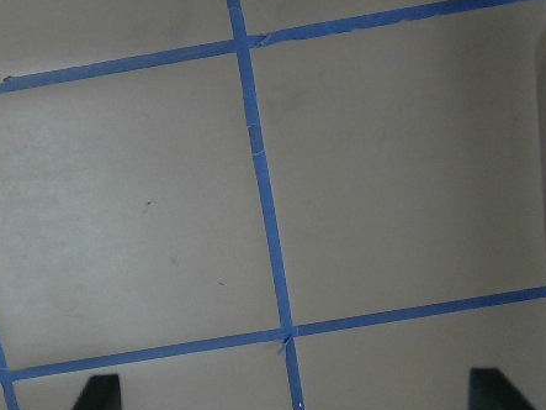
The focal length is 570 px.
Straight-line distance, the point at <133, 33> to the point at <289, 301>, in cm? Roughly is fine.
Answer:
25 cm
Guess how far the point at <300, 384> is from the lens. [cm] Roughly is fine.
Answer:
50 cm
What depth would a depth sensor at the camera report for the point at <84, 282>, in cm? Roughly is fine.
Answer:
47 cm
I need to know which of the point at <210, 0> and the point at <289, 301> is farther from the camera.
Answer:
the point at <289, 301>
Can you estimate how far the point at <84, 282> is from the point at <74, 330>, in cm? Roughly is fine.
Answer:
4 cm
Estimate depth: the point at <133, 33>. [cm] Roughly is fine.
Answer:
42 cm
